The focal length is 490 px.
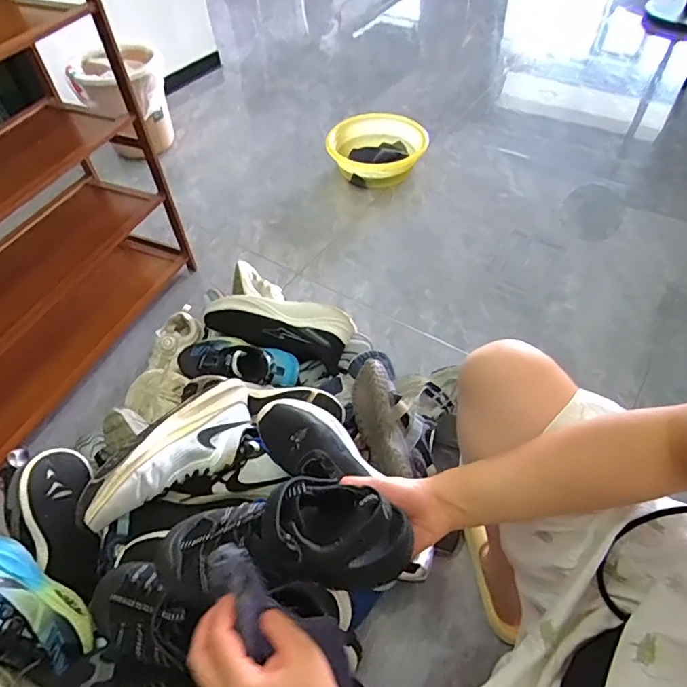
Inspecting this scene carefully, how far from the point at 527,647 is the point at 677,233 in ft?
4.318

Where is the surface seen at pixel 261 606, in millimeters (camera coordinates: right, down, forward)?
(-63, 202, 377)

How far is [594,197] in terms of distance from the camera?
1.356m

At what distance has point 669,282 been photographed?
1.204 meters

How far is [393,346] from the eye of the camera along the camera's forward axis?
42.85 inches

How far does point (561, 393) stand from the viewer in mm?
509

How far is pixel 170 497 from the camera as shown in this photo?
714 mm

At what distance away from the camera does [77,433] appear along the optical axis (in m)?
0.952

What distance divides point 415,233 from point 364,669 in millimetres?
968

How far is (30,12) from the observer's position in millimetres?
842

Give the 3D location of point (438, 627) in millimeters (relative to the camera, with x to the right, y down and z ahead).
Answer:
(144, 432, 746)

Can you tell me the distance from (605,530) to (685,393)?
0.686 m

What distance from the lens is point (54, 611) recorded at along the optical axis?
65.4cm

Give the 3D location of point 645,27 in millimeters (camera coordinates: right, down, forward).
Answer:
(1359, -1420, 2208)

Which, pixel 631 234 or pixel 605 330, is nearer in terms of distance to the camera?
pixel 605 330

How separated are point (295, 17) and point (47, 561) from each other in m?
2.635

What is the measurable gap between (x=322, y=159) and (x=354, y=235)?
0.320 metres

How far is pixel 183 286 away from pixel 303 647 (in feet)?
3.261

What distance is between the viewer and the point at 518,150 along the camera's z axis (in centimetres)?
148.6

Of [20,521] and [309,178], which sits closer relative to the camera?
[20,521]

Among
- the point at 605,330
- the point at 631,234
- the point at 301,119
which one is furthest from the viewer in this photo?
the point at 301,119

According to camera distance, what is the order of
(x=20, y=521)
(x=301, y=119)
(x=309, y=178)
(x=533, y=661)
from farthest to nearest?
(x=301, y=119)
(x=309, y=178)
(x=20, y=521)
(x=533, y=661)

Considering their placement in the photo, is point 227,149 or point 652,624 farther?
point 227,149
